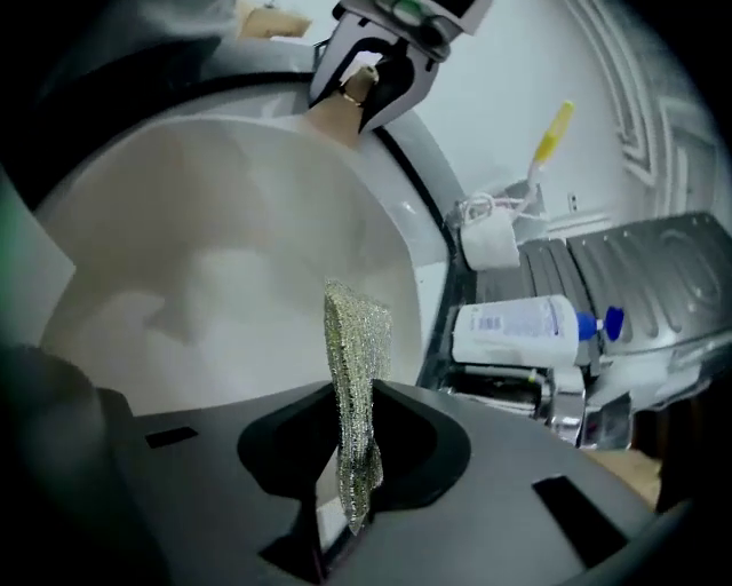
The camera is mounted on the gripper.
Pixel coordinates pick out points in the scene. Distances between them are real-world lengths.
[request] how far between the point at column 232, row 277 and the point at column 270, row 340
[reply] About 70 mm.
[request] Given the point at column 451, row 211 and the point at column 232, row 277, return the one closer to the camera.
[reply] The point at column 232, row 277.
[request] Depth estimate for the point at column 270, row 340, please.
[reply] About 155 mm.
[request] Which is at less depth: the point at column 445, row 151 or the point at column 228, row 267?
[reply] The point at column 228, row 267.
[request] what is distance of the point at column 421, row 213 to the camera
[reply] About 242 mm.
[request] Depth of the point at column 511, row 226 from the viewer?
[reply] About 209 mm.
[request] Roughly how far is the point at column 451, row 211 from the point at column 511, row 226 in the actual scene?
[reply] About 99 mm.
